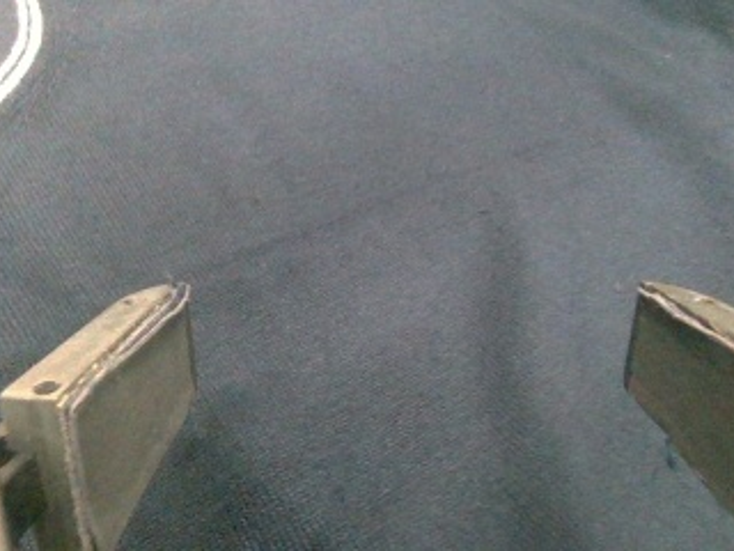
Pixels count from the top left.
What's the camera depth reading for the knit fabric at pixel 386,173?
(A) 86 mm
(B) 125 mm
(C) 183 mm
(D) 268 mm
C

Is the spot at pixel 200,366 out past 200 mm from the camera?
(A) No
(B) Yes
A

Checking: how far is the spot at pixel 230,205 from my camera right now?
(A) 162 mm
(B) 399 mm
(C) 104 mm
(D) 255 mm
A

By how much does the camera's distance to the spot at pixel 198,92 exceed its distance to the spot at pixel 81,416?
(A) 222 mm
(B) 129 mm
B

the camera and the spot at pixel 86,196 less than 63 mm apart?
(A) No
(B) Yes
A

